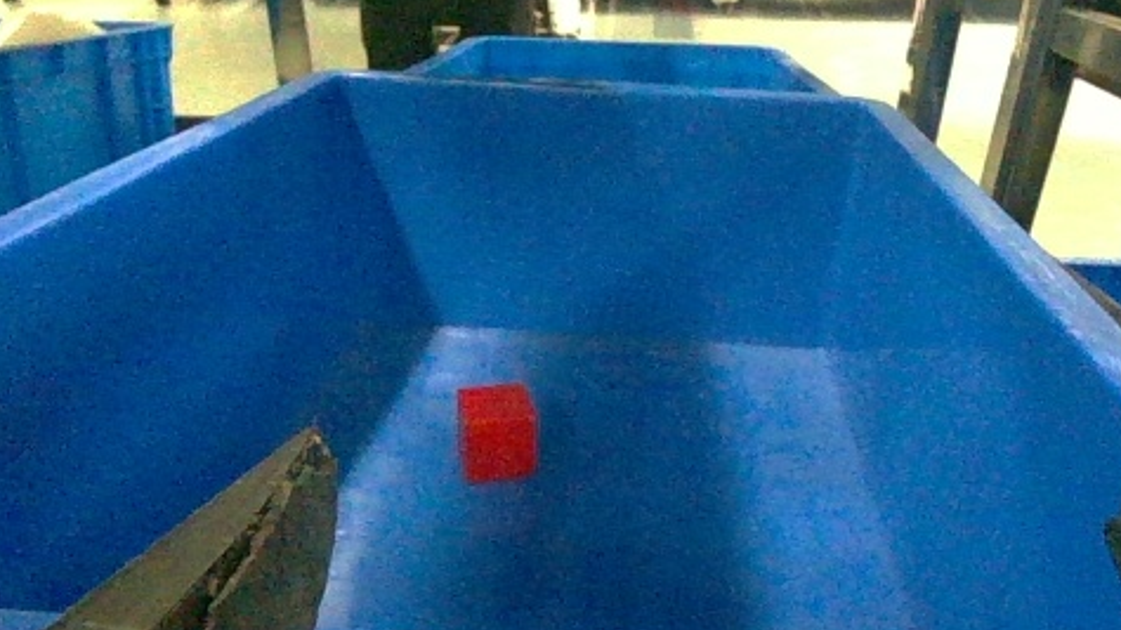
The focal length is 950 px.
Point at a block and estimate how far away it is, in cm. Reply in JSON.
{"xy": [499, 421], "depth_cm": 46.7}
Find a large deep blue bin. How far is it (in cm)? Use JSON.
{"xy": [798, 567], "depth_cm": 43.5}
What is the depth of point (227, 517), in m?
0.083
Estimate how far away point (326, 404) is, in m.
0.539
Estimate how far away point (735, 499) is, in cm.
47.9
